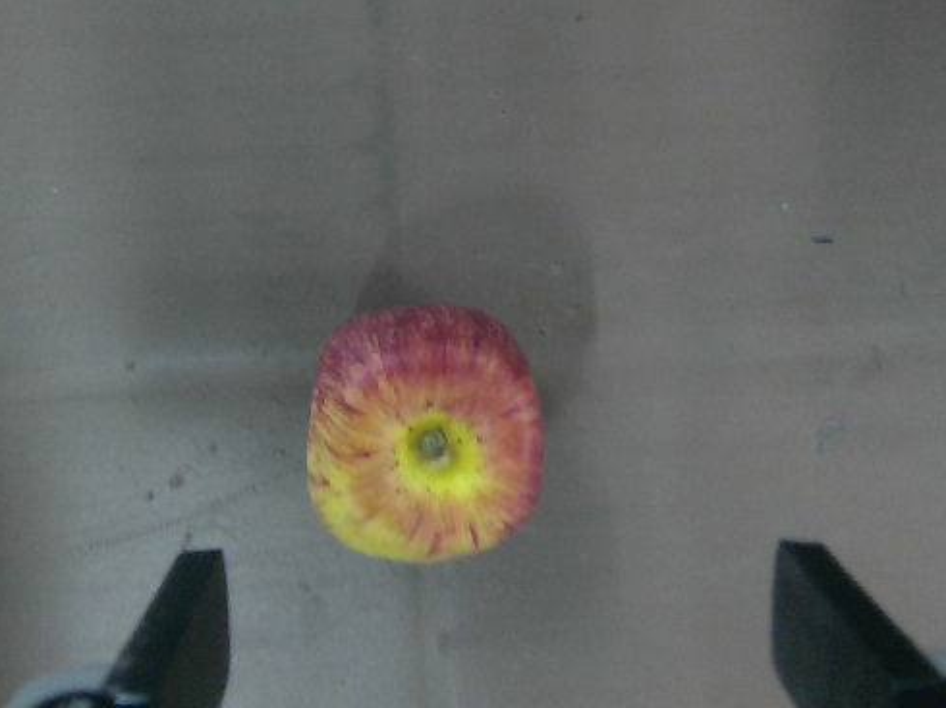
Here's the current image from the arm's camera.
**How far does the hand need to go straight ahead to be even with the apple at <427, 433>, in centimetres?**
6.4 cm

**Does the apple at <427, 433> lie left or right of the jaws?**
left

